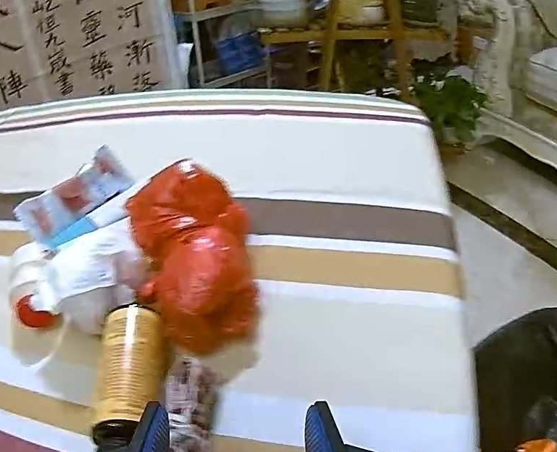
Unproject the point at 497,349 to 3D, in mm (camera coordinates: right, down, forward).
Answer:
(141, 72, 252)

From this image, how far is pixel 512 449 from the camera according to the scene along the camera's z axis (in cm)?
24.7

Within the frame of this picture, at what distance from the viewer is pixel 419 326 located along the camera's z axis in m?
0.174

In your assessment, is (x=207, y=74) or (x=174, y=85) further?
(x=207, y=74)

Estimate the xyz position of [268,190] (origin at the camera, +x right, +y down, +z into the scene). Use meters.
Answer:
(-0.005, -0.020, 0.257)

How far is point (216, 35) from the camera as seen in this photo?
136.3 cm

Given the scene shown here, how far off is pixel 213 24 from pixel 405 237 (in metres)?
1.335

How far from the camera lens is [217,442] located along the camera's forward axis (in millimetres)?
136

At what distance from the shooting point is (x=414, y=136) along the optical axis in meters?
0.311

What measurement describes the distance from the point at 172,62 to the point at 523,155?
132.4cm

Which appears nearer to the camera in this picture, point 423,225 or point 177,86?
point 423,225

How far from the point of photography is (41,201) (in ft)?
0.753

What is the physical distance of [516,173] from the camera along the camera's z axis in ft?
4.826

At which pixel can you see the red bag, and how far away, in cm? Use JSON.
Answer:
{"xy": [196, 250], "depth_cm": 17.1}

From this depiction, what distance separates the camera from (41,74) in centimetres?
88.8

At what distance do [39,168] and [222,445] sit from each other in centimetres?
26.6

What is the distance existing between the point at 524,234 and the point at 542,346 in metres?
1.103

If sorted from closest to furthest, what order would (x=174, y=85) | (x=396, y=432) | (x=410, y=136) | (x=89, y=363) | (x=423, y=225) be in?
(x=396, y=432) → (x=89, y=363) → (x=423, y=225) → (x=410, y=136) → (x=174, y=85)
